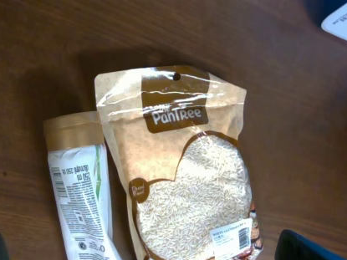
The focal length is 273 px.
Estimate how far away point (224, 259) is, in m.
0.28
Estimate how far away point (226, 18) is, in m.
0.31
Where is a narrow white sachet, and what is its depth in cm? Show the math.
Location: (80, 218)
Opposite edges: (59, 218), (111, 206)
Span in pixels = √((111 − 59)² + (218 − 206)²) = 53 px
Real span ≈ 4.6 cm
Distance from the camera = focal length × real span ÷ span in pixels = 273 × 4.6 ÷ 53 = 23.7 cm
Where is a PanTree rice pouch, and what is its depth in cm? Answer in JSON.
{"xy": [185, 184], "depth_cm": 27.4}
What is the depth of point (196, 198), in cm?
27.6
